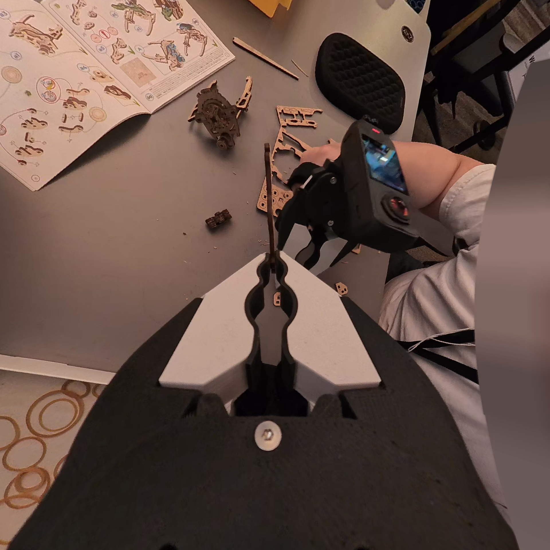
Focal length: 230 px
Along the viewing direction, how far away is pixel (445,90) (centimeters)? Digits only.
112.1
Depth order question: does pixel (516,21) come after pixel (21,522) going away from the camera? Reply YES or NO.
YES
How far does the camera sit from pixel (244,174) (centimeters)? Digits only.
31.1
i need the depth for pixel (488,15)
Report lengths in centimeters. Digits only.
88.5
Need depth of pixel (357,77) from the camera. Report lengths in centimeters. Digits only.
38.6
